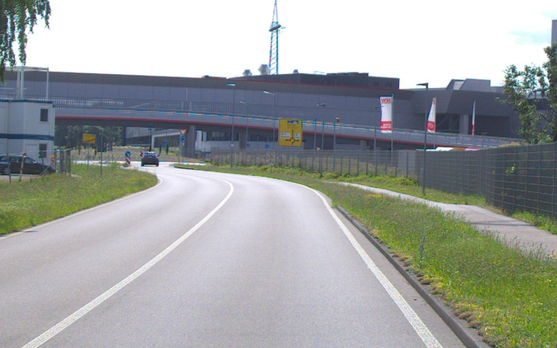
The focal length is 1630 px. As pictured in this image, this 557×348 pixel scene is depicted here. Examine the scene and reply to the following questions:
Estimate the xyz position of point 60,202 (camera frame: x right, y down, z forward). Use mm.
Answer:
(-5761, 729, 42945)

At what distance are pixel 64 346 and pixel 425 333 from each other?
310cm

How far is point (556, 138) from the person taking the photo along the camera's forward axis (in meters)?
45.5

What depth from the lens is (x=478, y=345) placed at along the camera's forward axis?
42.0 feet

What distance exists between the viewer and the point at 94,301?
55.8ft

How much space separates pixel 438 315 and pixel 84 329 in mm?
3422

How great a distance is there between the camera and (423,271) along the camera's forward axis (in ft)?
65.0

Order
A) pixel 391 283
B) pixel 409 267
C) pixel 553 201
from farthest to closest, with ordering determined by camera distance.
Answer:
pixel 553 201 → pixel 409 267 → pixel 391 283

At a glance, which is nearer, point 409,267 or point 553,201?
point 409,267

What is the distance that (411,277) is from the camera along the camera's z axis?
2022 centimetres

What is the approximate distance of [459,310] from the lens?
15.0 meters

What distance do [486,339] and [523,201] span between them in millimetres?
34393

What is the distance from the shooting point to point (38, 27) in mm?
42035

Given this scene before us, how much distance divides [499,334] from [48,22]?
30898mm

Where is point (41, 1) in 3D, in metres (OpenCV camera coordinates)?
(-5.81, -4.20, 39.85)

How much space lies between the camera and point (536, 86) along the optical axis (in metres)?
48.1

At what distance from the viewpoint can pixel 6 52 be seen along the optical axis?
4159cm

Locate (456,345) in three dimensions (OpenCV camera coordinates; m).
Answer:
(1.42, 1.36, 13.06)

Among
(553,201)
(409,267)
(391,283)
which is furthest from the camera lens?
(553,201)

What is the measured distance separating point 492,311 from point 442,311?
1.73 m

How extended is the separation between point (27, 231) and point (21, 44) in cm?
1130

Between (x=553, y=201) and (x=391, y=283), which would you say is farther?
(x=553, y=201)
